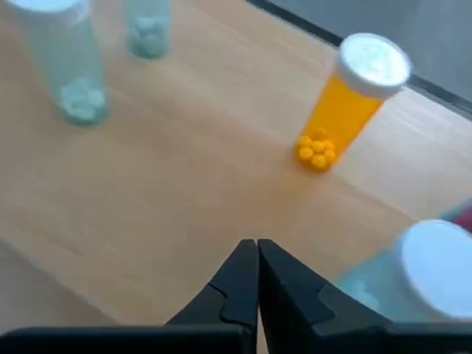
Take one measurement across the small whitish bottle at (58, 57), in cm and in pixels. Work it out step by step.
Physical size ≈ 2.5 cm
Endpoints: (39, 67), (95, 41)
Size in pixels = √((95 - 39)² + (67 - 41)²) = 62 px
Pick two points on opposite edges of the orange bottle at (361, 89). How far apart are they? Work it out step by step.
Physical size ≈ 6.5 cm
Endpoints: (325, 169), (385, 38)
Size in pixels = √((385 - 325)² + (169 - 38)²) = 144 px
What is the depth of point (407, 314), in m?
0.09
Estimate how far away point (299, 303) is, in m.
0.07
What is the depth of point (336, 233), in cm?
16.1
